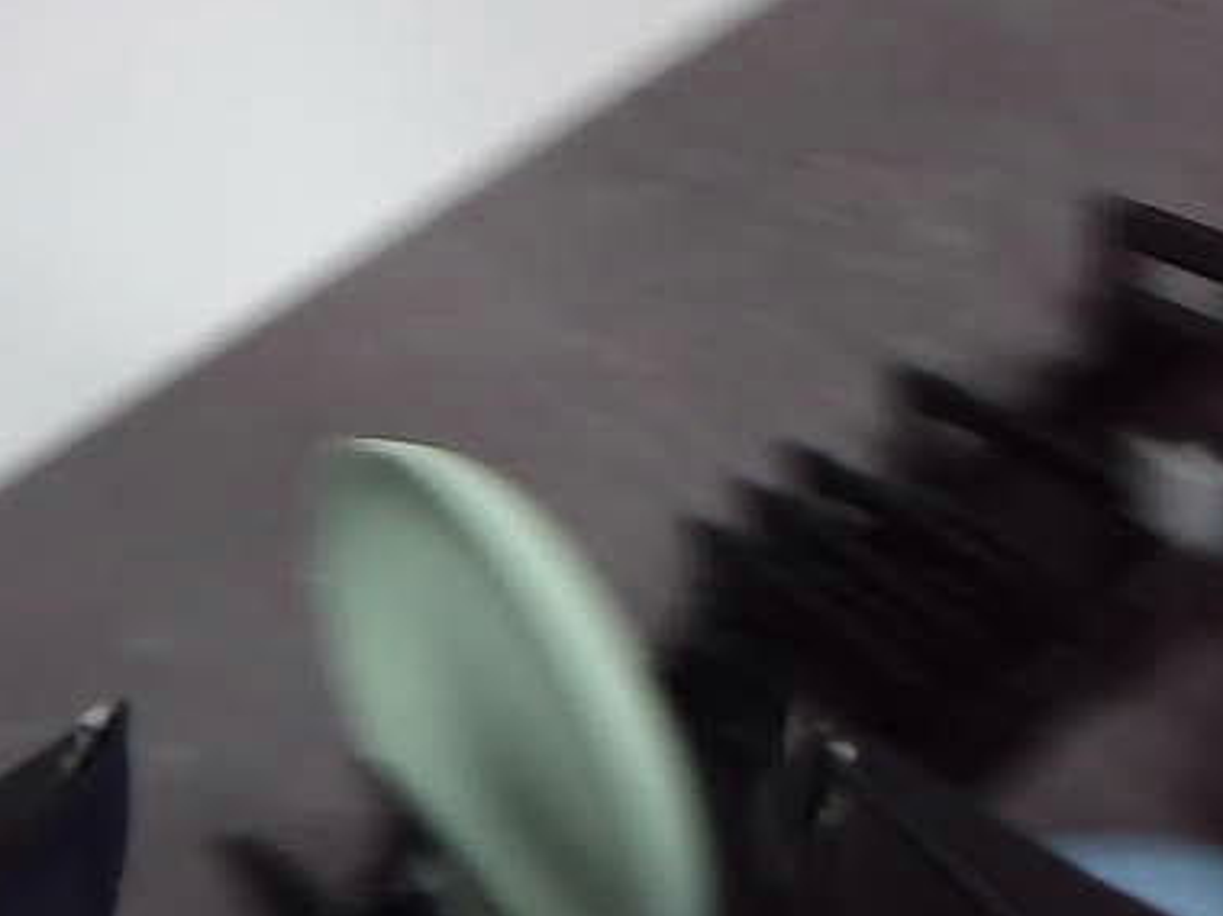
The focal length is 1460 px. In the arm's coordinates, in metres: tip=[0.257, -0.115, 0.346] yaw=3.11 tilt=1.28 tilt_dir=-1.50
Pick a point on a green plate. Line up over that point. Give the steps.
Green plate: at (514, 753)
Where the gripper would land: below the image
Offset right in the image ≈ -0.071 m
Offset up in the image ≈ 0.218 m
Image right, in the arm's axes = (cos(yaw), sin(yaw)) = (cos(3.11), sin(3.11)) = (-1.000, 0.032)
Image up, in the arm's axes = (-sin(yaw), cos(yaw)) = (-0.032, -1.000)
Move = offset right × image right + offset up × image up = -0.071 × (-1.000, 0.032) + 0.218 × (-0.032, -1.000) = (0.064, -0.220) m
New position = tip + move = (0.257, -0.115) + (0.064, -0.220) = (0.321, -0.335) m
Length of the move = √(0.064² + (-0.220)²) = 0.229 m
Already lined up (within 0.02 m)? 0.229 ≥ 0.02, so no
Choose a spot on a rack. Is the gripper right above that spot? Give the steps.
Rack: at (950, 559)
Where the gripper would land: below the image
Offset right in the image ≈ 0.074 m
Offset up in the image ≈ 0.253 m
Image right, in the arm's axes = (cos(yaw), sin(yaw)) = (cos(3.11), sin(3.11)) = (-1.000, 0.032)
Image up, in the arm's axes = (-sin(yaw), cos(yaw)) = (-0.032, -1.000)
Move = offset right × image right + offset up × image up = 0.074 × (-1.000, 0.032) + 0.253 × (-0.032, -1.000) = (-0.082, -0.251) m
New position = tip + move = (0.257, -0.115) + (-0.082, -0.251) = (0.175, -0.366) m
Length of the move = √((-0.082)² + (-0.251)²) = 0.264 m
Lined up (within 0.02 m)? 0.264 ≥ 0.02, so no
